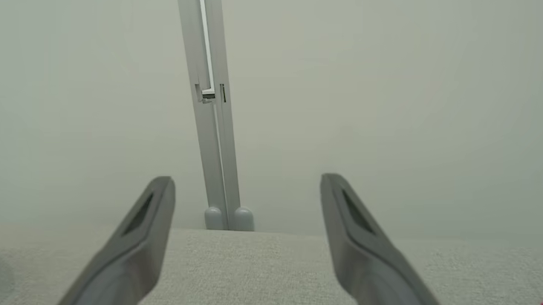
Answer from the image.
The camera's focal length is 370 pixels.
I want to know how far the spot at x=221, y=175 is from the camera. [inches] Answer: Approximately 29.8 inches
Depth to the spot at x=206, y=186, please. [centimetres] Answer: Approximately 76.9 centimetres
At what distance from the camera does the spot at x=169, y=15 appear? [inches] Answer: Approximately 25.9 inches
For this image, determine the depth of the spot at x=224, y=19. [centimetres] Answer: Approximately 64.5 centimetres
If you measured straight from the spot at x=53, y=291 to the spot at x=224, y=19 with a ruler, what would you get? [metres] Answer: Approximately 0.499 metres
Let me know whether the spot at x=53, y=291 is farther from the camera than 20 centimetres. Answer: Yes
